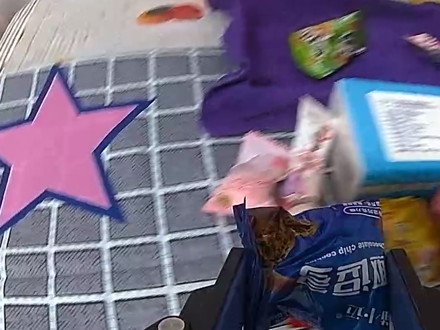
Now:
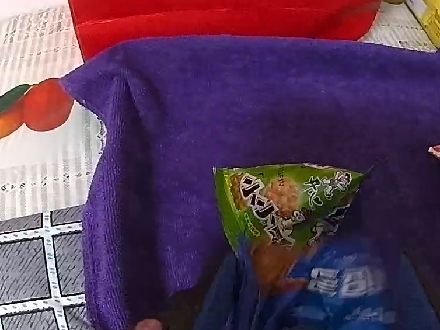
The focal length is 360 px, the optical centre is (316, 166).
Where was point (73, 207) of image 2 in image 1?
[208, 47]
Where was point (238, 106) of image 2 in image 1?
[298, 18]
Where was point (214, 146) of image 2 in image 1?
[286, 31]
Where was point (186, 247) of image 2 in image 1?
[271, 62]
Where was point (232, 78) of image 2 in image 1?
[295, 5]
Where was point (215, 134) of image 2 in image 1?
[286, 27]
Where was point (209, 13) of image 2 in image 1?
out of view
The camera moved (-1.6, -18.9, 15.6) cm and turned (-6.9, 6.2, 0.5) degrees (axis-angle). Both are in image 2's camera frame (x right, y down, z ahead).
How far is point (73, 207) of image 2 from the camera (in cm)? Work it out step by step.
In image 1: (208, 47)
Lens distortion: too large to triangulate
Estimated depth ~ 16.7 cm
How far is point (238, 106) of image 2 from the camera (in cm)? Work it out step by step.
In image 1: (298, 18)
Lens distortion: too large to triangulate
Estimated depth ~ 22.7 cm
